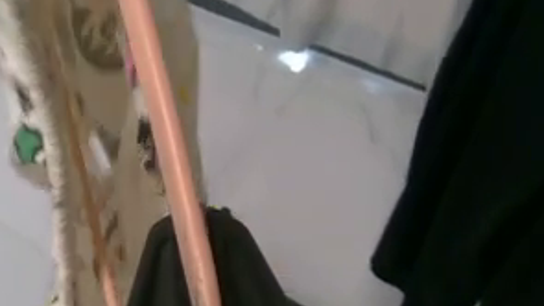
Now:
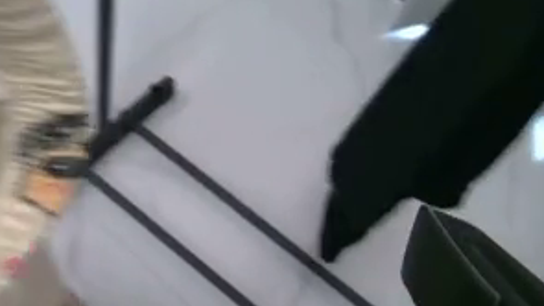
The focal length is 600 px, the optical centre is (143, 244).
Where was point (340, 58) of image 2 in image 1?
[380, 156]
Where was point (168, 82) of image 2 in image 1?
[227, 210]
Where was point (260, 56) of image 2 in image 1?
[305, 169]
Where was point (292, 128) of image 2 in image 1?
[348, 230]
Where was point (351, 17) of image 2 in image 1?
[383, 117]
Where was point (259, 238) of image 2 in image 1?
out of view
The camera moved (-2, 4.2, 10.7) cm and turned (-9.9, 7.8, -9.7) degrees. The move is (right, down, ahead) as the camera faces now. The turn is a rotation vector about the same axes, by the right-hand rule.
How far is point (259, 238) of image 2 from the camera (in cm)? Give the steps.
Match in image 1: out of view, so can't triangulate
Depth by eye: about 111.1 cm
